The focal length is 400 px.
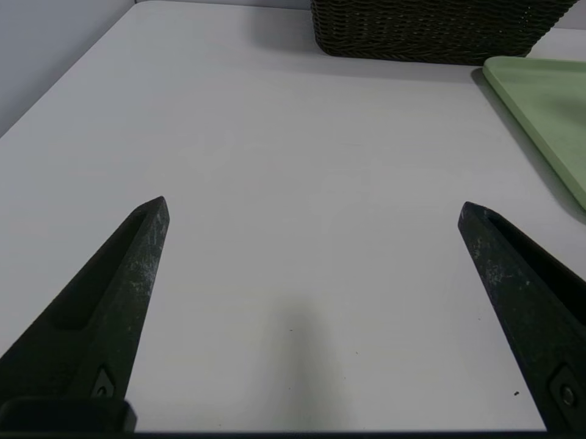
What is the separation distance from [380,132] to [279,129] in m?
0.085

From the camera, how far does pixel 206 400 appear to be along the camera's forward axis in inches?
6.52

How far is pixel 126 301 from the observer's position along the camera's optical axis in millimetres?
88

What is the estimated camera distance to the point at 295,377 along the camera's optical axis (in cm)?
17.6

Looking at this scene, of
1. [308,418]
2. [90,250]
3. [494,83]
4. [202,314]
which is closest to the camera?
[308,418]

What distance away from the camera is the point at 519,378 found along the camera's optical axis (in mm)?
183

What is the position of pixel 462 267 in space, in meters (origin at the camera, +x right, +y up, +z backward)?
(0.098, -0.028, -0.229)

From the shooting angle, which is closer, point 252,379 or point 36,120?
point 252,379

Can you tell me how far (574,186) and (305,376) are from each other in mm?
239

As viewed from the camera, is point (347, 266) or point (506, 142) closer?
point (347, 266)

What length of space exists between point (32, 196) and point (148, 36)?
0.285m

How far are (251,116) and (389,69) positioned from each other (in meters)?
0.179

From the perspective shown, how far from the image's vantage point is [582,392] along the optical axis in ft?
0.245

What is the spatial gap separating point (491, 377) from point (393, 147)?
0.611ft

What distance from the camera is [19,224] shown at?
0.755ft

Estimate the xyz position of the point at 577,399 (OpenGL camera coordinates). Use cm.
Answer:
(5.4, -3.4, -7.6)

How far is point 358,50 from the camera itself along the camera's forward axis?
43.4cm

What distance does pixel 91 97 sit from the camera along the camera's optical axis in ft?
1.130

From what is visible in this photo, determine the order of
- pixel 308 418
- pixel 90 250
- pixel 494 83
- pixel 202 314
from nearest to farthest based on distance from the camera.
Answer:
1. pixel 308 418
2. pixel 202 314
3. pixel 90 250
4. pixel 494 83

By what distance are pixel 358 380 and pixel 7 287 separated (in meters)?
0.183

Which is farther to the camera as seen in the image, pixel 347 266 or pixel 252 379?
pixel 347 266

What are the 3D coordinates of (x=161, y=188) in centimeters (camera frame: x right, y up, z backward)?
(-8.9, 2.1, -26.3)

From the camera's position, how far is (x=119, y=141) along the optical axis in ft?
0.978
